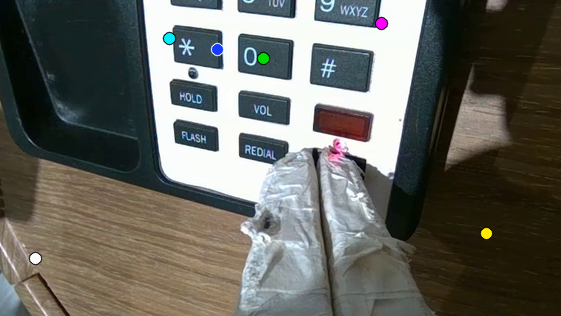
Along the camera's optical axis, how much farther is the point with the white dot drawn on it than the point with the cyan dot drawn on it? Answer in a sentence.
Behind the point with the cyan dot drawn on it, at a greater camera distance, sits the point with the white dot drawn on it, by 111 millimetres.
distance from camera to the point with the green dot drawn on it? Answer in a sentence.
The distance from the camera to the point with the green dot drawn on it is 119 millimetres.
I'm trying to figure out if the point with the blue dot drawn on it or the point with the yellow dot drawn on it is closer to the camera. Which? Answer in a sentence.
Of the point with the blue dot drawn on it and the point with the yellow dot drawn on it, the camera is closer to the point with the blue dot drawn on it.
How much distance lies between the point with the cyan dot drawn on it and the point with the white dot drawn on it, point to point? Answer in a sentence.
The real-world distance between the point with the cyan dot drawn on it and the point with the white dot drawn on it is approximately 174 millimetres.
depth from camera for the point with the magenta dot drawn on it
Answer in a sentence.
The depth of the point with the magenta dot drawn on it is 105 millimetres.
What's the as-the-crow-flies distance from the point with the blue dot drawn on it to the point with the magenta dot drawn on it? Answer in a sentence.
From the point with the blue dot drawn on it to the point with the magenta dot drawn on it it is 44 millimetres.
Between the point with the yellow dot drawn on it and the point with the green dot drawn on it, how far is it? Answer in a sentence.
Measured point to point, the point with the green dot drawn on it and the point with the yellow dot drawn on it are 90 millimetres apart.
